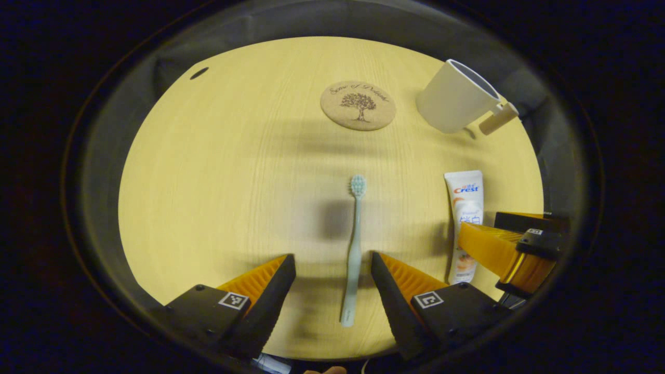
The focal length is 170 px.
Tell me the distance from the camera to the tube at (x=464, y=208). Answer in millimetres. 119 mm
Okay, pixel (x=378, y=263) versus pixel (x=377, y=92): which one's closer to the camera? Pixel (x=378, y=263)
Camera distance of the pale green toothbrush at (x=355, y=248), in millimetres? 127 mm
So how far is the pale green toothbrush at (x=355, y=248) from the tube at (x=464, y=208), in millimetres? 114 mm
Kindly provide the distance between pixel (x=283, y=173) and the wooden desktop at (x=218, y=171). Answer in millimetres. 70 mm
